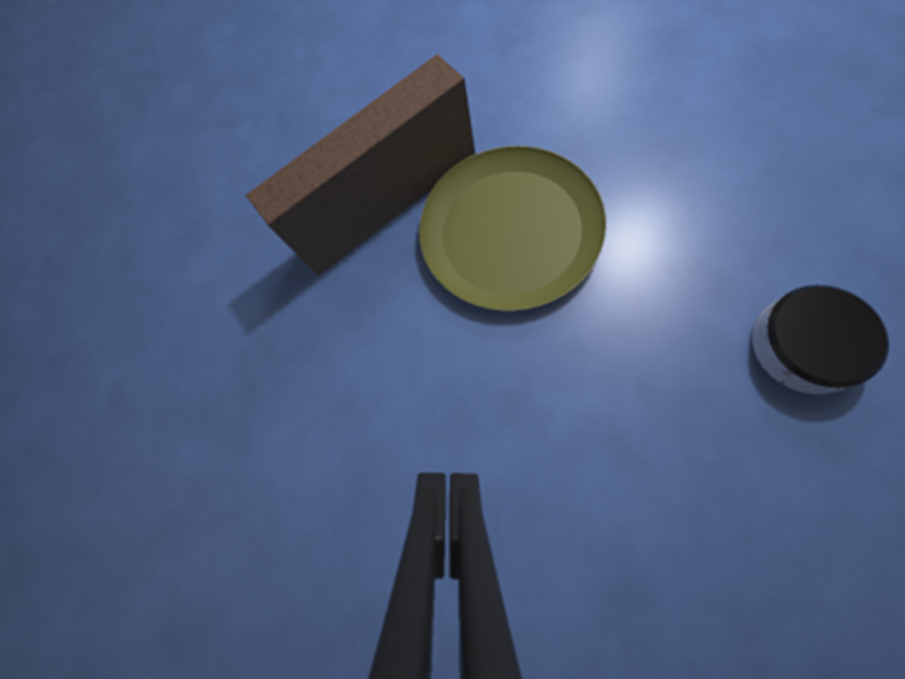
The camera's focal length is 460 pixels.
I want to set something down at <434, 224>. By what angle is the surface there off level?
30°.

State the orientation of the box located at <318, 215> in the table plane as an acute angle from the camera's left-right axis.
38°.

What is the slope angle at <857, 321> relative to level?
0°.

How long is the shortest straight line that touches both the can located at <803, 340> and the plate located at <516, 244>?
143 mm.

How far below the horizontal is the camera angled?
71°.

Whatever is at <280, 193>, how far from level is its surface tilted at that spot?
0°.

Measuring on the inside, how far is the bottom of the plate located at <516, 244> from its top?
13 mm.

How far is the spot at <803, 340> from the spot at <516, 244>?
250 mm.

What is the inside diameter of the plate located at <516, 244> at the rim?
178 mm.

